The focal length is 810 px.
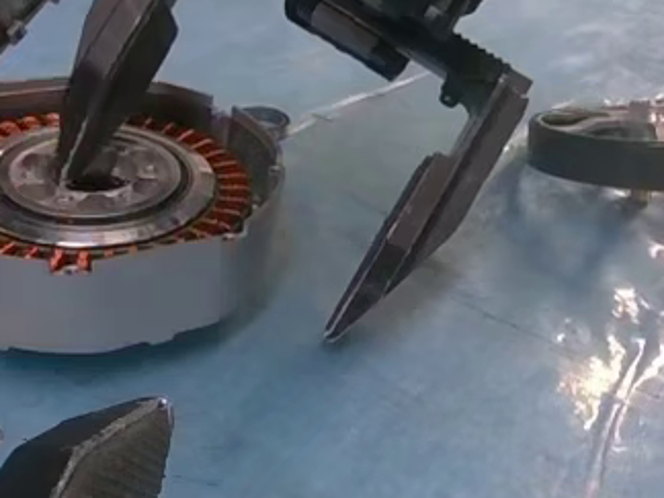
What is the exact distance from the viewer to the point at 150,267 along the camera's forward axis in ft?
0.563

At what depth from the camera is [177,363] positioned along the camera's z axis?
0.635 ft

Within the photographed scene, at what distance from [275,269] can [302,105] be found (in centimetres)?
11.1

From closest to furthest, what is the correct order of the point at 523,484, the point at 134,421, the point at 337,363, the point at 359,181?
the point at 134,421, the point at 523,484, the point at 337,363, the point at 359,181

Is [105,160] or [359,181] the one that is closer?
[105,160]

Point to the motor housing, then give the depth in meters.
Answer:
(80, 232), 0.182 meters

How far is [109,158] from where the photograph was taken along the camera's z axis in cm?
20.8

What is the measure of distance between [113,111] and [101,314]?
56mm

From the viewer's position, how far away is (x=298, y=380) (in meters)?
0.192

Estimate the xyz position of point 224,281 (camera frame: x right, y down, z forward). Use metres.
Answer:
(-0.024, 0.008, 0.185)

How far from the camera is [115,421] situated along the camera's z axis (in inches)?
3.43

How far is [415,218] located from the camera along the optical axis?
0.196 meters

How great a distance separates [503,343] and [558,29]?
0.913 feet

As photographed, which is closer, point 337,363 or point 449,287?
point 337,363

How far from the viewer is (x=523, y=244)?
0.254 m

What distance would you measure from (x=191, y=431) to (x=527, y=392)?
0.269ft

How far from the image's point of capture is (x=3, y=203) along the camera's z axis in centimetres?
18.8

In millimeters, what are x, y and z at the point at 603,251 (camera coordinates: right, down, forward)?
(87, 1, 255)
